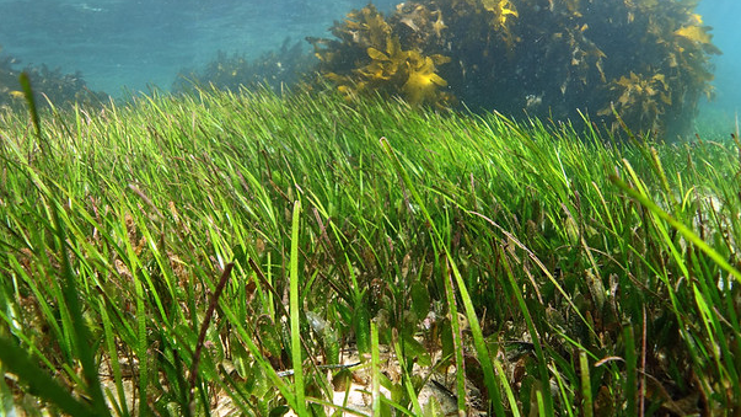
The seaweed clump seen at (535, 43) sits 188.4 centimeters from the camera.
